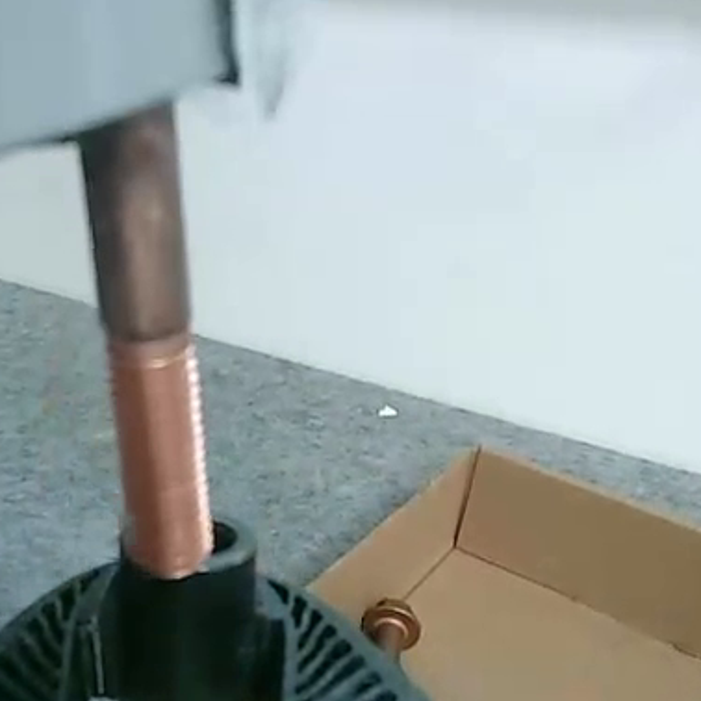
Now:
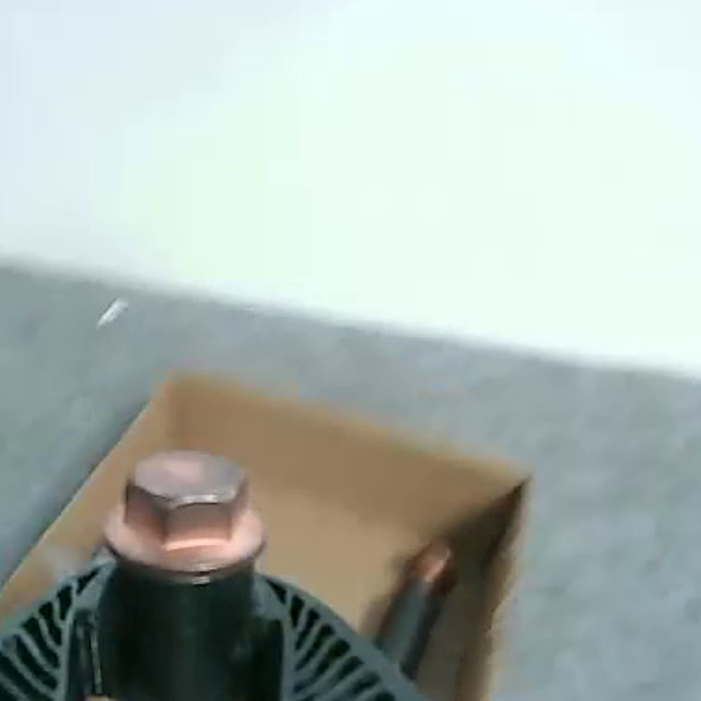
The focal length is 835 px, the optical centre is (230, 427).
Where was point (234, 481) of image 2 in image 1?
moved
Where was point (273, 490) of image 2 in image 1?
[569, 598]
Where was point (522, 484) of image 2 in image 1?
out of view
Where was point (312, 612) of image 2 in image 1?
on the gripper
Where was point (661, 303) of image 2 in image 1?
out of view
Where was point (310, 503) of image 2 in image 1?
[614, 619]
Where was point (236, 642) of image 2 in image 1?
on the gripper
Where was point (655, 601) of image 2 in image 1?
out of view
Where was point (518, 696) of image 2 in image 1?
out of view
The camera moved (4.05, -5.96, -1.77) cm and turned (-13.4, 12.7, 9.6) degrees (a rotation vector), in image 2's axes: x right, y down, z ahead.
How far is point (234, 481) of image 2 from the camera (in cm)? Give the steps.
Match in image 1: it moved, so can't triangulate
Estimated depth ≈ 10.2 cm
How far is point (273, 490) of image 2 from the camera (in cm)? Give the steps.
Match in image 1: (569, 598)
Lens distortion: small
With the camera's turn undone = (569, 598) rotated by (13.4, -12.7, -9.6) degrees = (371, 357)
Shift in y = 357 − 490 = -133 px
Pixels from centre = 357 − 427 = -70 px
Depth = (focal length × move down − pixels from centre × move ahead) ÷ shift = (835 × (-5.96) − (-70) × (-1.77)) ÷ (-133) = (-4976.6 − 123.9) ÷ (-133) = -5100.5 ÷ (-133) = 38.3 cm
